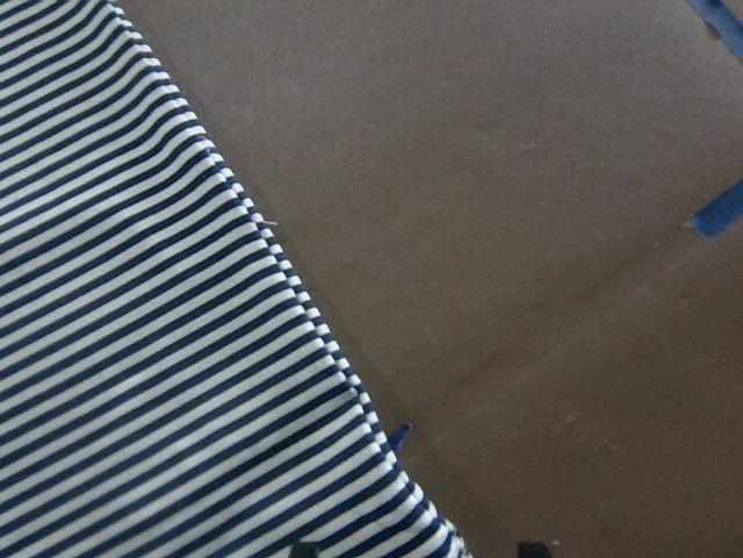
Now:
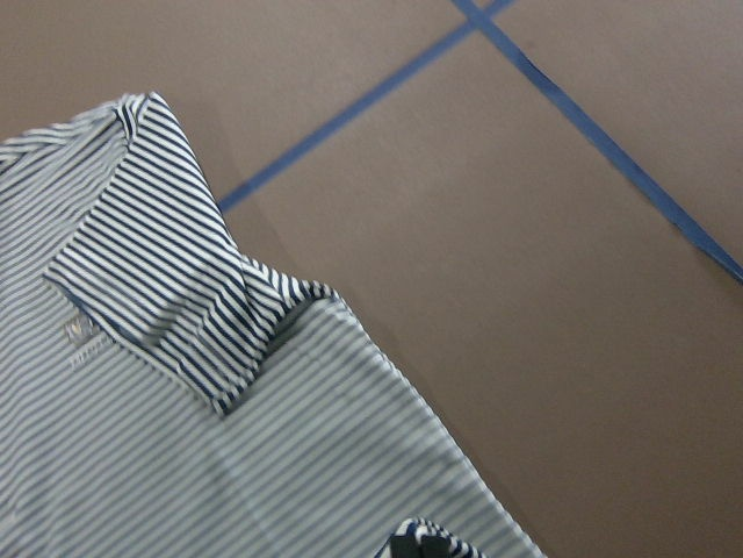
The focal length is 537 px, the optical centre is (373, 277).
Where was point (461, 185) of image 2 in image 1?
out of view
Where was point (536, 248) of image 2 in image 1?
out of view
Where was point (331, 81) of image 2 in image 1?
out of view
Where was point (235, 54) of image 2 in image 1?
out of view
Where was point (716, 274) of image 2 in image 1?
out of view
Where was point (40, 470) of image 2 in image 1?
out of view
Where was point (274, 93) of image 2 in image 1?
out of view
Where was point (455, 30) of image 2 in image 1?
out of view
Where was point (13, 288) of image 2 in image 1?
out of view
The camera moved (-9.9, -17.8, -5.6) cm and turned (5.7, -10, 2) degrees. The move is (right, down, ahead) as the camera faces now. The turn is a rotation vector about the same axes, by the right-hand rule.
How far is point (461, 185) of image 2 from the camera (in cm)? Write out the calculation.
Same point in image 1: out of view, so can't triangulate
Depth by eye ≈ 32.3 cm
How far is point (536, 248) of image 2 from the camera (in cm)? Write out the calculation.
Same point in image 1: out of view, so can't triangulate
Depth by eye ≈ 30.4 cm
